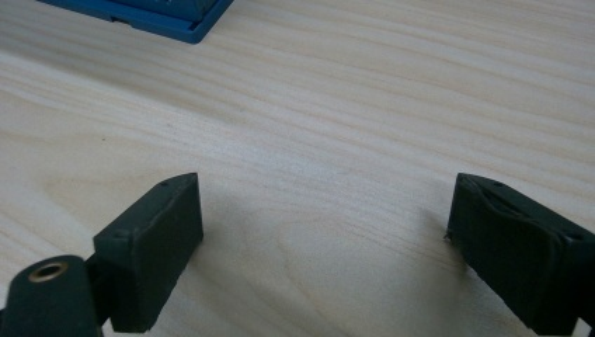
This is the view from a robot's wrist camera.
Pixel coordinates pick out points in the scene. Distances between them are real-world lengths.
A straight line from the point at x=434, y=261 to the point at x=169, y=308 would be 82 mm long.
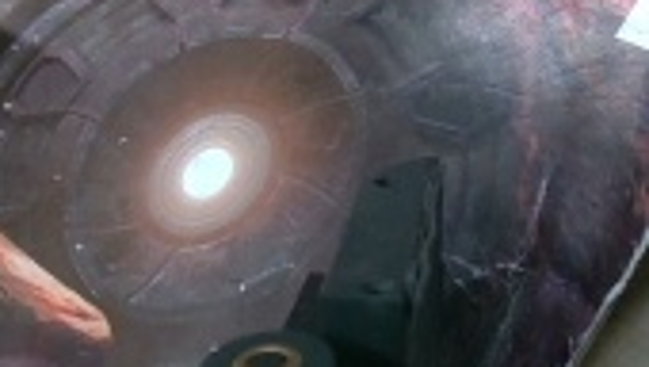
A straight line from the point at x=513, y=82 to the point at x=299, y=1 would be 41 mm long.
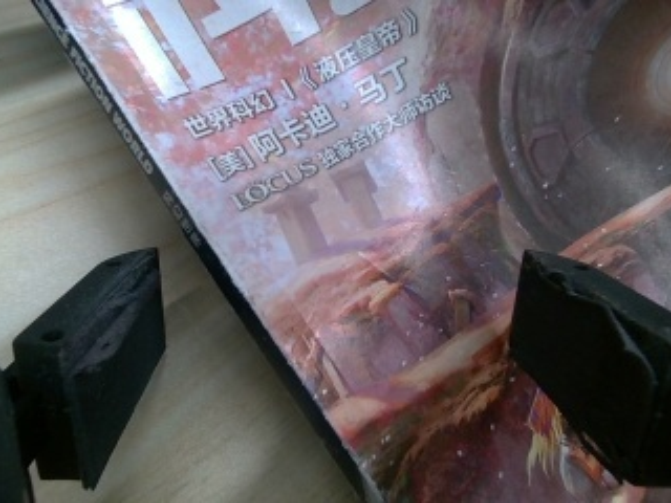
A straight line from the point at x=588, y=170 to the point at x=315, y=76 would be 73 mm long.
